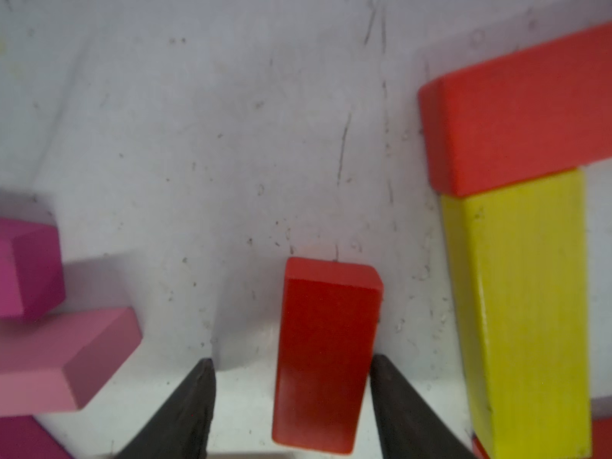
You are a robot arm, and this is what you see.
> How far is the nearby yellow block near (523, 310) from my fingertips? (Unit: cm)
about 7.5 centimetres
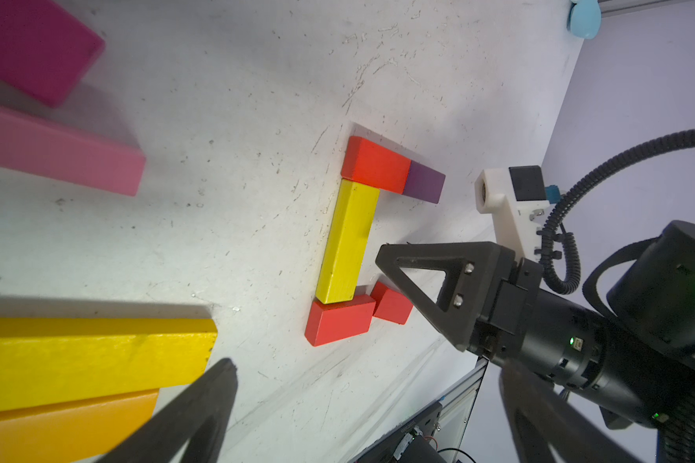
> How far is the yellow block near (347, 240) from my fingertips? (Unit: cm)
about 11.2 centimetres
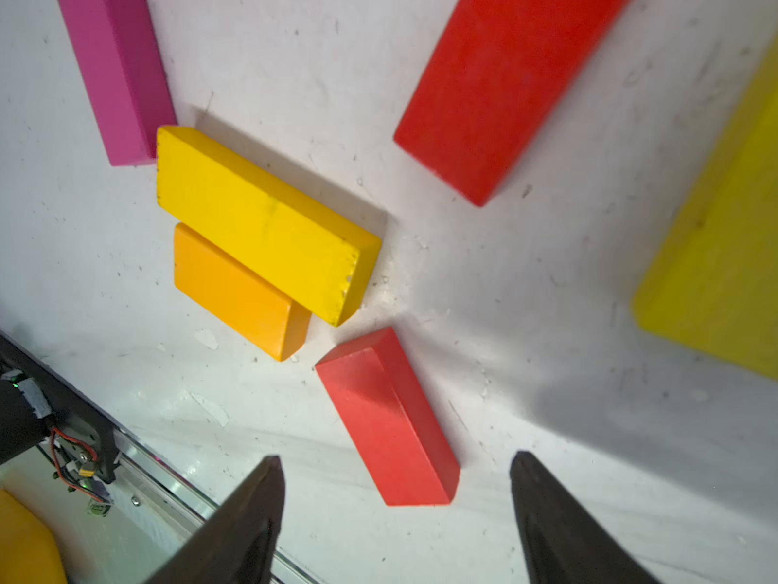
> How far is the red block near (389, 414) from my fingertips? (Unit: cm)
about 2.2 centimetres
